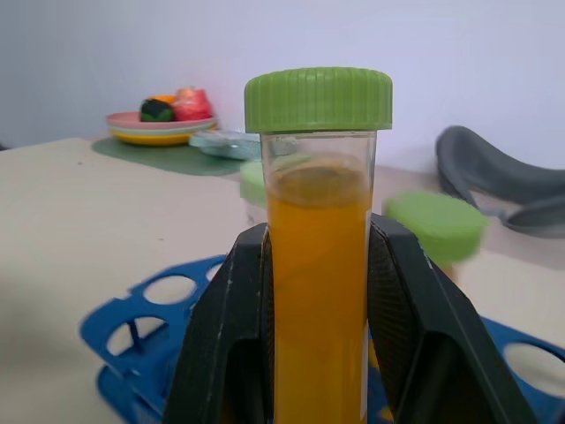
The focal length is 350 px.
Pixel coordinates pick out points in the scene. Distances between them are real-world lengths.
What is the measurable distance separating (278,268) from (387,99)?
45 mm

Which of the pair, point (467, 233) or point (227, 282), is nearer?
point (227, 282)

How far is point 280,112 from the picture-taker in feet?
0.232

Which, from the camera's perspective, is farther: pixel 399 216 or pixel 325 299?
pixel 399 216

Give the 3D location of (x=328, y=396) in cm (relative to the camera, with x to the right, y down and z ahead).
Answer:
(1.3, 4.6, 8.6)

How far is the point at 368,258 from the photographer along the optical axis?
0.085 m

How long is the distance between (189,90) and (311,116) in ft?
2.214

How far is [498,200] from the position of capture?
412mm

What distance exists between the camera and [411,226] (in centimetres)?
12.1

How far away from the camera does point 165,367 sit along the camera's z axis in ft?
0.473

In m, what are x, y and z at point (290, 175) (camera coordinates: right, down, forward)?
(0.003, -0.008, 0.077)

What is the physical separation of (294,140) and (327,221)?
0.019 metres

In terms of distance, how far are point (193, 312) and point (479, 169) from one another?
18.33 inches

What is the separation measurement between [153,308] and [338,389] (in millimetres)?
120

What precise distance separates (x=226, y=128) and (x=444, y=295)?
26.28 inches

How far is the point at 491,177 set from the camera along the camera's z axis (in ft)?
1.409

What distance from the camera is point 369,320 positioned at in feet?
0.282

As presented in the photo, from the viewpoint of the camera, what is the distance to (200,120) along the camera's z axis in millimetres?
671

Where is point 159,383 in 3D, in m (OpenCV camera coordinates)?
(-0.047, 0.069, 0.137)

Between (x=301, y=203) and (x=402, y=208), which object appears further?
(x=402, y=208)

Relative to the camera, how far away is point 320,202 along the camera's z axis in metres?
0.075
